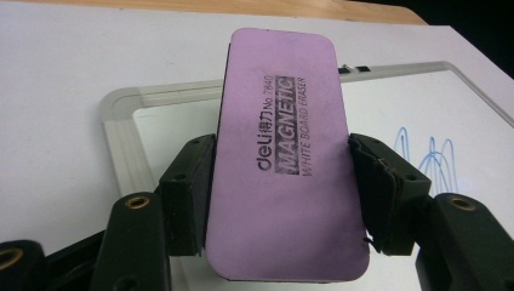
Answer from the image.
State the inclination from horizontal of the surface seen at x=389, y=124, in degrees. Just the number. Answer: 1
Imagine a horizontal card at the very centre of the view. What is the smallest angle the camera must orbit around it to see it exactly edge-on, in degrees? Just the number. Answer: 50
